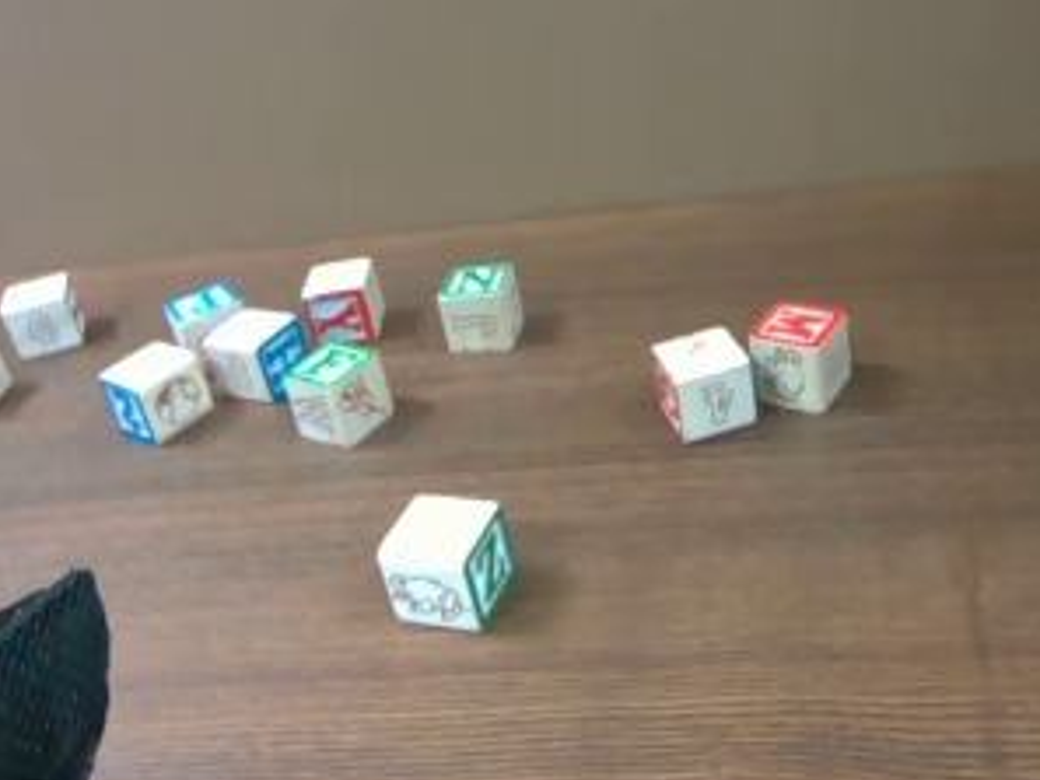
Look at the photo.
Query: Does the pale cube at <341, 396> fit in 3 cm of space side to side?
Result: no
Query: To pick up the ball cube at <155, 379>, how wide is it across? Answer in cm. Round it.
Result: 4
